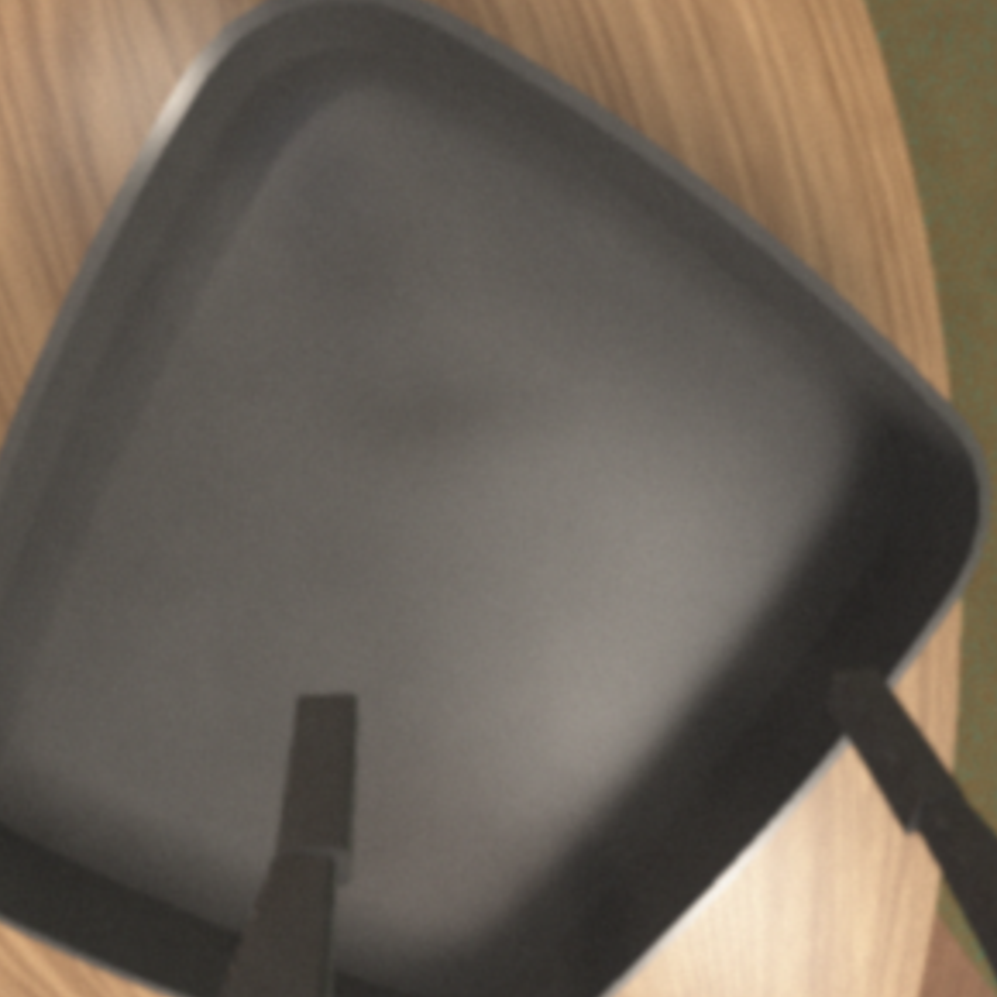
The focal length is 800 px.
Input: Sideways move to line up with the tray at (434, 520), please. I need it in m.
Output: left by 0.023
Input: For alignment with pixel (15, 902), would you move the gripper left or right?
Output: left
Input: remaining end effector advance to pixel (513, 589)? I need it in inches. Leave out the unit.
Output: 4.6
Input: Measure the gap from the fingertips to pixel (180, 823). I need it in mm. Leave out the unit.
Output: 207
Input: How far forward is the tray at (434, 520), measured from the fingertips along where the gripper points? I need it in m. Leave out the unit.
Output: 0.120
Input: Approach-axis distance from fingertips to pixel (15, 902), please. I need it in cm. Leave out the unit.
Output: 6.1
